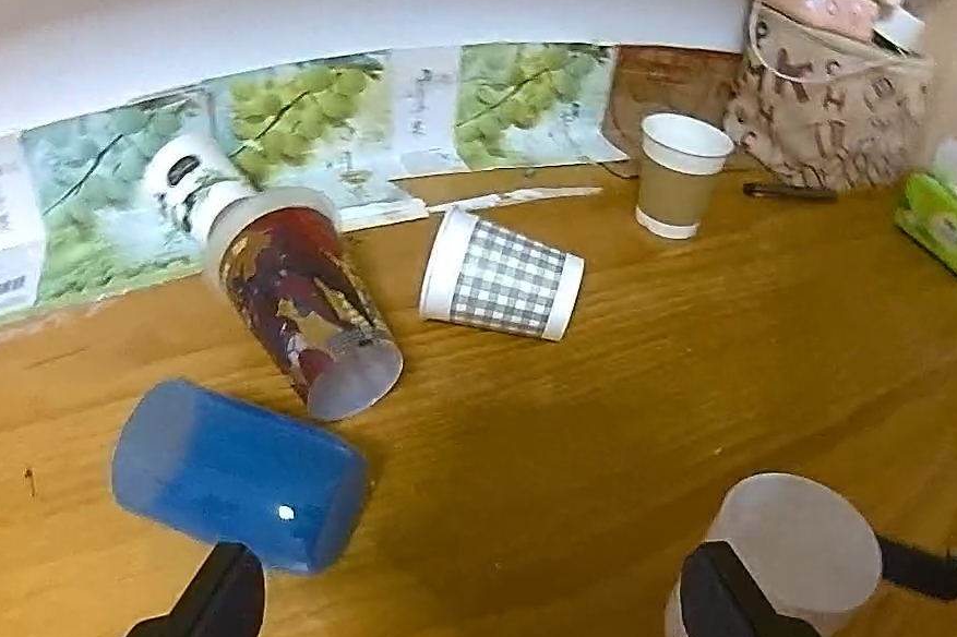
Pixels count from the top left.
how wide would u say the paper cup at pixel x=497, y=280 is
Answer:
57 mm
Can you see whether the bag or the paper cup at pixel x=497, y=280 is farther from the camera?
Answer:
the bag
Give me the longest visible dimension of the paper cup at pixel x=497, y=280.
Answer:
85 mm
